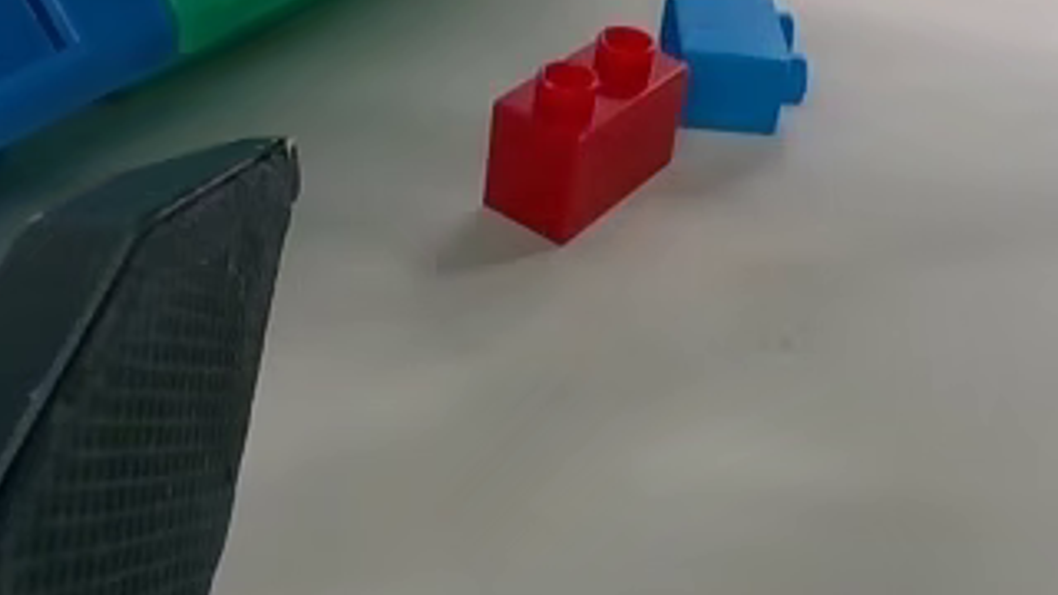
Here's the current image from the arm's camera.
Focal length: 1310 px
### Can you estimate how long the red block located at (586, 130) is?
It's about 40 millimeters long.

